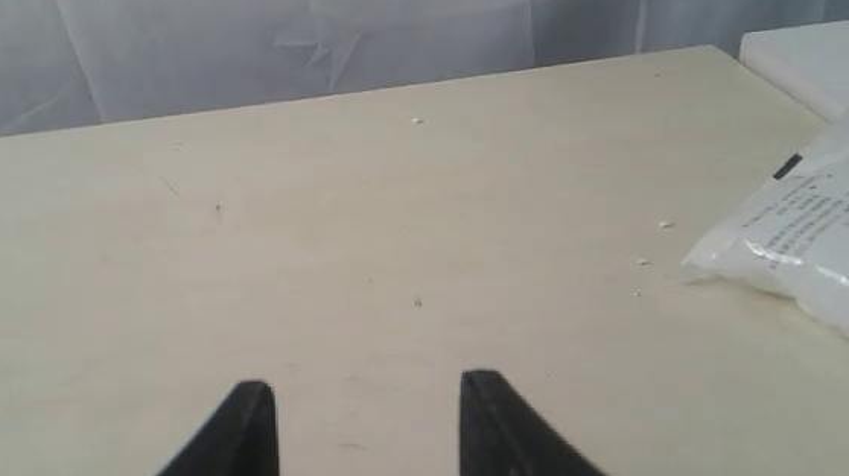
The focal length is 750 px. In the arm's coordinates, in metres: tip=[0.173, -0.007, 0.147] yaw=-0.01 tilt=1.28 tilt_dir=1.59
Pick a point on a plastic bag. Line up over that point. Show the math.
Plastic bag: pixel (787, 233)
Spot straight below the gripper: below the picture
Gap right in the picture ≈ 0.202 m
Gap up in the picture ≈ 0.221 m
Picture right, in the arm's axes = (cos(yaw), sin(yaw)) = (cos(-0.01), sin(-0.01)) = (1.000, -0.010)
Picture up, in the arm's axes = (-sin(yaw), cos(yaw)) = (0.010, 1.000)
Move = gap right * picture right + gap up * picture up = 0.202 * (1.000, -0.010) + 0.221 * (0.010, 1.000) = (0.204, 0.219) m
Goal = tip + move = (0.173, -0.007) + (0.204, 0.219) = (0.377, 0.212) m
Length of the move = sqrt(0.204^2 + 0.219^2) = 0.299 m
Lined up already (within 0.02 m)? 0.299 >= 0.02, so no
